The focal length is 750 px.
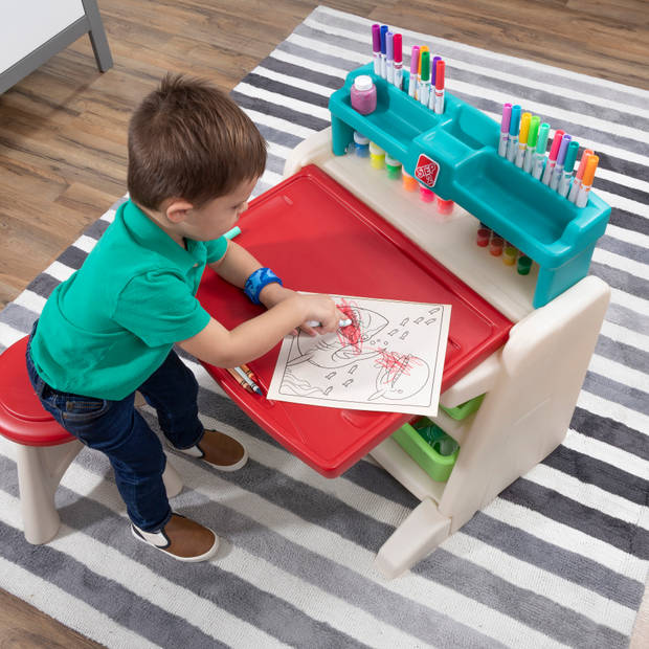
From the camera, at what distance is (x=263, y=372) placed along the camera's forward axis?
1021 millimetres

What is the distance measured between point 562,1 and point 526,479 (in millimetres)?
1804

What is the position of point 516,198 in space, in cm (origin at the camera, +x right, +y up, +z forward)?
(27, 18, 106)

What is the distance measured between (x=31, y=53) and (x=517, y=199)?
66.0 inches

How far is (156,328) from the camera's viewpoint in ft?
3.03

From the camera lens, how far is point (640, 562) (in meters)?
1.40

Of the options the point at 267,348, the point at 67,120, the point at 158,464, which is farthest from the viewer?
the point at 67,120

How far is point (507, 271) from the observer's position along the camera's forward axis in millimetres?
1102

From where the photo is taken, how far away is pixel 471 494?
1.35 metres

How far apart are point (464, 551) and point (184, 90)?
3.25 feet

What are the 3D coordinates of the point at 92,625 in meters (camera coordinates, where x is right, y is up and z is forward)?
(-0.42, -0.55, 1.36)

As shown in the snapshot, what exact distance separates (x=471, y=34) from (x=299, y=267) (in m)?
1.67

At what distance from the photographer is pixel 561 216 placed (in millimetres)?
1015

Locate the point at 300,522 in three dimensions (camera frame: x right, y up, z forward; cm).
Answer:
(-5, -39, 148)

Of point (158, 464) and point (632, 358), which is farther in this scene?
point (632, 358)

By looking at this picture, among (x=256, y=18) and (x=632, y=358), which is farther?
(x=256, y=18)

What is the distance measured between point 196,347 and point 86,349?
17 centimetres

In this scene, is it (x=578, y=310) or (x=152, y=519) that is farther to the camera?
(x=152, y=519)

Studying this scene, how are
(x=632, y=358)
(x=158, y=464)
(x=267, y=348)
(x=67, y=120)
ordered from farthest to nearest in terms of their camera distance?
(x=67, y=120) > (x=632, y=358) > (x=158, y=464) > (x=267, y=348)

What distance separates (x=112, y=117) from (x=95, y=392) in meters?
1.45

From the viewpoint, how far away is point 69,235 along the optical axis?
6.49 feet

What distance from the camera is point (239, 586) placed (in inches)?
55.2

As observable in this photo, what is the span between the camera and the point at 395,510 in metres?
1.48
